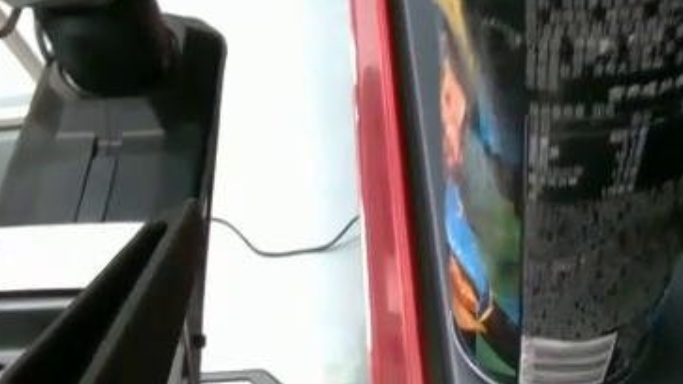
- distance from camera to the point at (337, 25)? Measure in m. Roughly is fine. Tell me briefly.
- Maybe 1.6m.
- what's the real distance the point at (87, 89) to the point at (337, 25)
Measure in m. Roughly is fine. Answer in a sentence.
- That's roughly 1.2m.
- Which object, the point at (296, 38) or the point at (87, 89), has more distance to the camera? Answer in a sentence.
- The farther one is the point at (296, 38).
